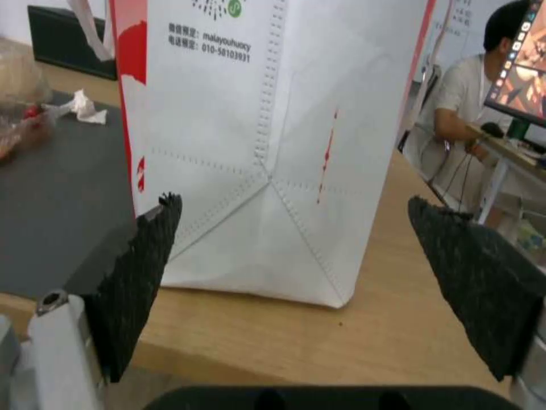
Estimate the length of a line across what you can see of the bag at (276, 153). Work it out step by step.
Real span ~ 21.4 cm
Opposite edges: (127, 153), (391, 153)
Span in the image = 391 - 127 = 264 px
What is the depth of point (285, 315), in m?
0.26
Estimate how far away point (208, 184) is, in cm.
21.9
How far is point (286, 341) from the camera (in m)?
0.24
